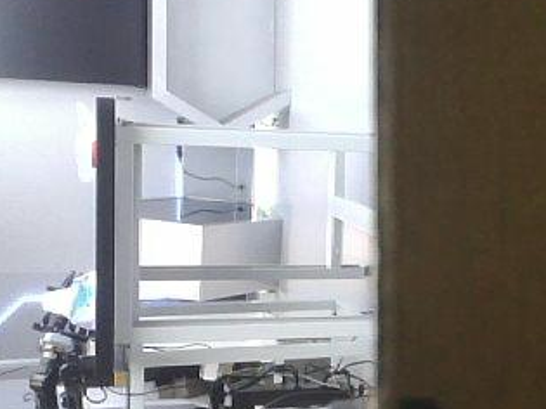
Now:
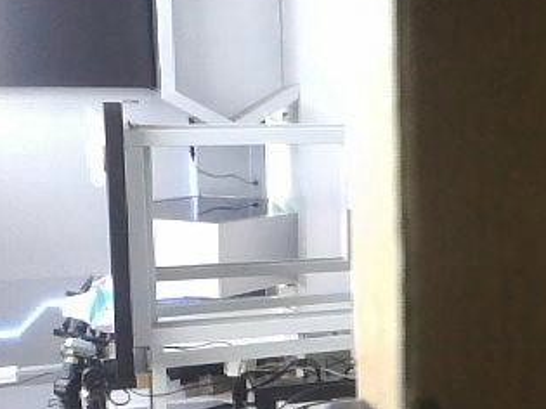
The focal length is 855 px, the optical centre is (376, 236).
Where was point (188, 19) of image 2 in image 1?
[182, 20]
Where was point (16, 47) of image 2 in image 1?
[7, 39]
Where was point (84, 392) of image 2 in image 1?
[60, 388]
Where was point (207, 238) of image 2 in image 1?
[190, 240]
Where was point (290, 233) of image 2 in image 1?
[274, 238]
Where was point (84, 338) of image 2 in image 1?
[63, 334]
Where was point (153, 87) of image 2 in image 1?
[143, 86]
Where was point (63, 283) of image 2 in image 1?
[43, 278]
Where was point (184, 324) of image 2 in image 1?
[165, 325]
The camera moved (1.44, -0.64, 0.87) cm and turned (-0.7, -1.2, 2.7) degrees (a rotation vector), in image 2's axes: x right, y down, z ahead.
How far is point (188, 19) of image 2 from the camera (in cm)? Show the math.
Same point in image 1: (182, 20)
Lens distortion: small
Corrected for the turn = (182, 20) rotated by (0.7, 1.2, -2.7) degrees = (190, 19)
Parallax in x = 190 - 188 = 2 px, too small to triangulate
Estimated depth ~ 532.9 cm
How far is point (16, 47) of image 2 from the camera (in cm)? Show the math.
Same point in image 1: (7, 39)
Lens distortion: small
Corrected for the turn = (7, 39) rotated by (0.7, 1.2, -2.7) degrees = (18, 47)
Parallax in x = 18 - 16 = 2 px, too small to triangulate
Estimated depth ~ 492.9 cm
